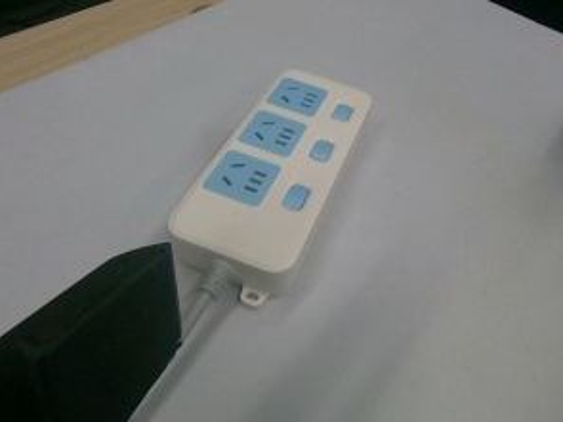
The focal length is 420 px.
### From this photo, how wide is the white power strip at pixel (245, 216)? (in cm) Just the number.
7.3

